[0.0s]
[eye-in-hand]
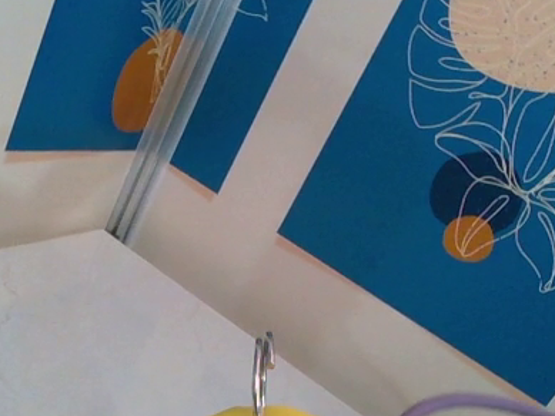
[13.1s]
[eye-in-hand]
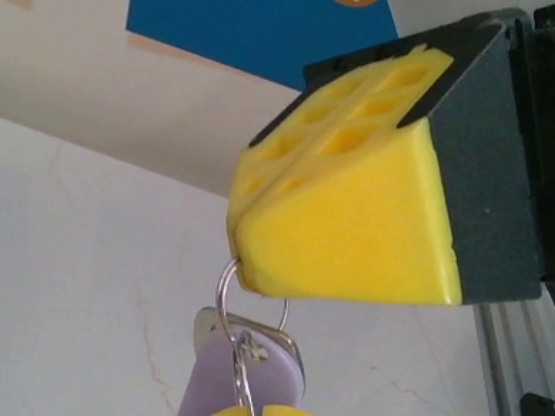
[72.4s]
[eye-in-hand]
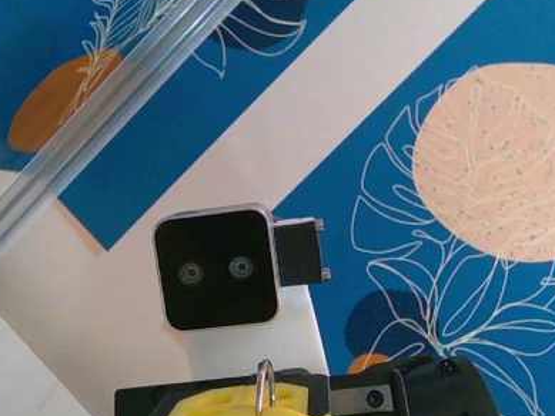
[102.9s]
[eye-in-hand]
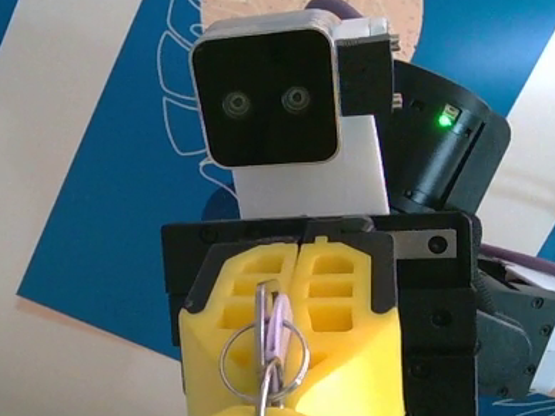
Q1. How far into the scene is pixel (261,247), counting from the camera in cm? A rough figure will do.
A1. 16 centimetres

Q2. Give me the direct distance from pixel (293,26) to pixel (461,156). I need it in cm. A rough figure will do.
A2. 12 centimetres

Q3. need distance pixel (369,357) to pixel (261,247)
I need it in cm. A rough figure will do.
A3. 5 centimetres

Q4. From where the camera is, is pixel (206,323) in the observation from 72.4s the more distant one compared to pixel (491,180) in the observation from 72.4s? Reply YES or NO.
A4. NO

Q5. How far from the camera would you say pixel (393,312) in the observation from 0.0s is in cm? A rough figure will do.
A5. 77 centimetres

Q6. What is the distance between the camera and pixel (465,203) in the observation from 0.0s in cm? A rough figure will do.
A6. 73 centimetres

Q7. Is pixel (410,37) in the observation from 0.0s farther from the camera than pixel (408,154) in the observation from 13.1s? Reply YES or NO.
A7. YES

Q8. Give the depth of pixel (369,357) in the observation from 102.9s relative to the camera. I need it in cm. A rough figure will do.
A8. 11 centimetres

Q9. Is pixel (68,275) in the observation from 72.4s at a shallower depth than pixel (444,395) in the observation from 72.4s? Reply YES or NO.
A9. NO

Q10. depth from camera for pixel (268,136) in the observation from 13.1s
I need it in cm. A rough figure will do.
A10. 13 centimetres

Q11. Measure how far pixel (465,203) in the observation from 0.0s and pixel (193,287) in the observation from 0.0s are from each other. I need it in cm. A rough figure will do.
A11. 43 centimetres

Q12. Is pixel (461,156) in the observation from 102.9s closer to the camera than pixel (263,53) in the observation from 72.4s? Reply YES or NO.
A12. YES

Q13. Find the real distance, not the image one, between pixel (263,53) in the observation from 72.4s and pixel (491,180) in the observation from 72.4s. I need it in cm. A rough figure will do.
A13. 31 centimetres

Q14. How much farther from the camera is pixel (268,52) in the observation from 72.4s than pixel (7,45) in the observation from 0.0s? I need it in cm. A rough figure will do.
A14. 14 centimetres

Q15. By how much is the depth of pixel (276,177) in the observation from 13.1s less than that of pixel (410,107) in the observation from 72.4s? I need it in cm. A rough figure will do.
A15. 57 centimetres

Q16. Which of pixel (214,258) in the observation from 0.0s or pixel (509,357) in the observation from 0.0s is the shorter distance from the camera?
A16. Pixel (509,357) in the observation from 0.0s

